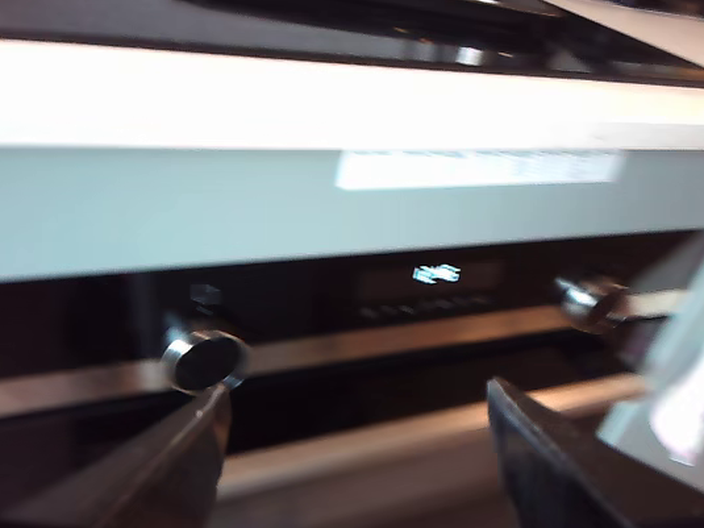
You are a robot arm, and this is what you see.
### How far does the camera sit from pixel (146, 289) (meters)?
0.342 meters

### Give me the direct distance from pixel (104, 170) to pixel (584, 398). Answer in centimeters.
46.0 centimeters

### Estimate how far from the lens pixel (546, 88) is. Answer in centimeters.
42.7 centimeters

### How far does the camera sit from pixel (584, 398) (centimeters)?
55.4 centimeters

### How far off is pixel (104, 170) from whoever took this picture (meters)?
0.291 meters

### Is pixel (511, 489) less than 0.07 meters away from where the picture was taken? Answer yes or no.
No

